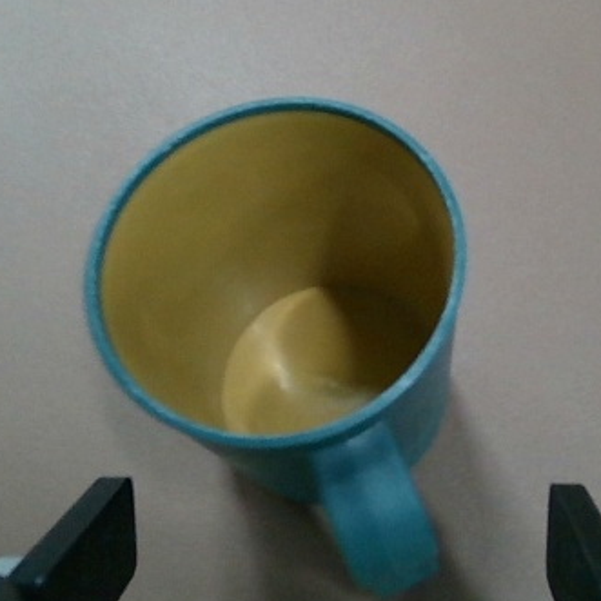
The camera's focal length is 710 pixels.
**how far do the fingers have to go forward to get to the cup
(A) 4 cm (B) 13 cm (C) 7 cm**
C

**How far do you have to raise or lower the gripper, in its own frame, to point straight at the cup?
(A) 5 cm up (B) 5 cm down**
A

**Would the gripper have to move left or right to meet the cup?
(A) left (B) right**
A

